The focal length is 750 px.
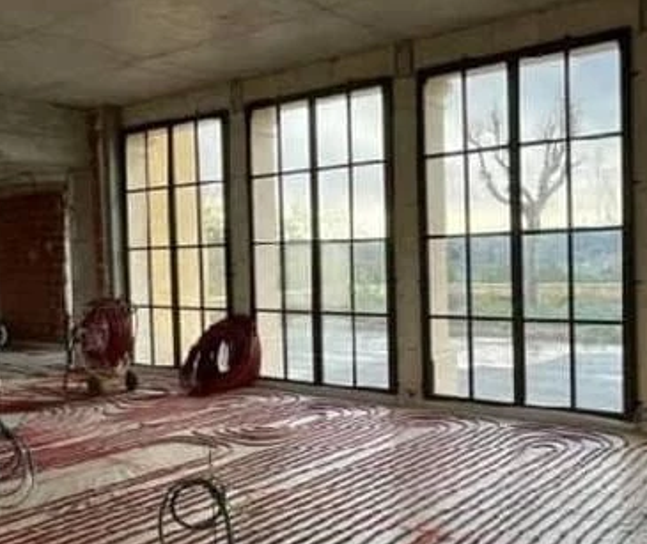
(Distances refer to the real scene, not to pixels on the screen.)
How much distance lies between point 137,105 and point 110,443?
4.47 metres

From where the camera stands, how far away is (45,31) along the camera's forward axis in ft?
18.9

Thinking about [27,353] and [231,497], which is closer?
[231,497]

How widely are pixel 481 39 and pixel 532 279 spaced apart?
1.88 metres

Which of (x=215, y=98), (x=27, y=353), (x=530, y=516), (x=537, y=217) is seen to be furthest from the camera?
(x=27, y=353)

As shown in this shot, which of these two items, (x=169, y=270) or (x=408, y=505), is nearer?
(x=408, y=505)

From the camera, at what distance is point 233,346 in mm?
7242

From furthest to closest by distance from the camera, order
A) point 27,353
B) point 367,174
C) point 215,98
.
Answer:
point 27,353 → point 215,98 → point 367,174

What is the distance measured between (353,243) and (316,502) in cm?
319

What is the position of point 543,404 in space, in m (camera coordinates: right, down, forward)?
(1.65, 1.00, 5.46)

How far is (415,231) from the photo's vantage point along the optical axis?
20.0 feet

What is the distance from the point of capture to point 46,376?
8419 millimetres

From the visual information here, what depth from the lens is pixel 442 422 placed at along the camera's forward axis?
5503 millimetres

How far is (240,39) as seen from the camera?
19.8 ft

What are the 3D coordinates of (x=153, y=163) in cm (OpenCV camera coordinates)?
(-185, -118, 842)

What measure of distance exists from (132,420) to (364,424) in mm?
1819

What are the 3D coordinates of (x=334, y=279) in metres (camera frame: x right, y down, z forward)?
(0.11, 0.07, 6.80)

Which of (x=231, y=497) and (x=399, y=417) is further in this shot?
(x=399, y=417)

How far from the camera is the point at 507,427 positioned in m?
5.24

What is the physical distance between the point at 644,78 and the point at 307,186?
10.4 ft

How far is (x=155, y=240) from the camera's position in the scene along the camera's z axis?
27.9 feet

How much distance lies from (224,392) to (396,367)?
5.67ft

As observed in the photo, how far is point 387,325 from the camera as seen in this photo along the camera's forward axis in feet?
20.8
